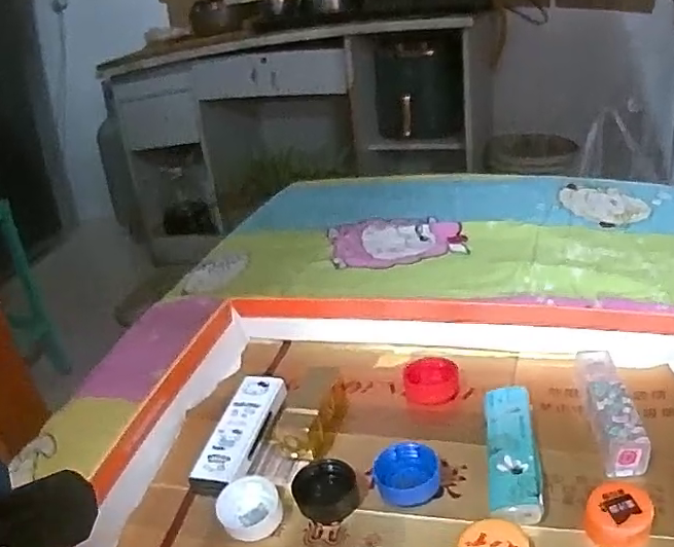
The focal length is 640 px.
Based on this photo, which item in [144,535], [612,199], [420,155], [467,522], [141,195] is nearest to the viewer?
[467,522]

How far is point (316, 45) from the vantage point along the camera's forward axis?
5.642ft

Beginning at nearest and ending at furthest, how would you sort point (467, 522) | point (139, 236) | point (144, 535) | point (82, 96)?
1. point (467, 522)
2. point (144, 535)
3. point (139, 236)
4. point (82, 96)

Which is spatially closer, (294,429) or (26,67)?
(294,429)

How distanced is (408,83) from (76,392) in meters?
1.535

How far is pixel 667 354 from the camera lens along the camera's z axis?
32.0 cm

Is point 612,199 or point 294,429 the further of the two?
point 612,199

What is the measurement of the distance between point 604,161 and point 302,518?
1229 millimetres

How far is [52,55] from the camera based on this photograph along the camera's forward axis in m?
2.609

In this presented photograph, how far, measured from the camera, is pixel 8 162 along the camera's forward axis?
251.2 centimetres

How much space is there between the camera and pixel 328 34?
165.5cm

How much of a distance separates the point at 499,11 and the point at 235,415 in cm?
189.1

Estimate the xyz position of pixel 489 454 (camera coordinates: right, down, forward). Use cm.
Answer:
(6.8, 8.2, 27.2)

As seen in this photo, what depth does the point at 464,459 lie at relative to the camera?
0.941 feet

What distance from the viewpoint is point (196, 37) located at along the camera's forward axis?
1.903m

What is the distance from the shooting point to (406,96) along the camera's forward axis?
178.2 centimetres

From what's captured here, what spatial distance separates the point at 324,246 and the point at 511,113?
5.442 feet

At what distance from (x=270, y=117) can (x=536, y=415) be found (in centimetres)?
198.0

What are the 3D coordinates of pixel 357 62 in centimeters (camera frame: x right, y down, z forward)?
(3.3, -59.1, 171.5)

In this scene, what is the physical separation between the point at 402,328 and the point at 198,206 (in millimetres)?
1908

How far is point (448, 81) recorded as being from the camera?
1731 mm

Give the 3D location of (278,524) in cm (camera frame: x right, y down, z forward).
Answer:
(-3.0, 11.2, 27.3)

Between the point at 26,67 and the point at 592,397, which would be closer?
the point at 592,397
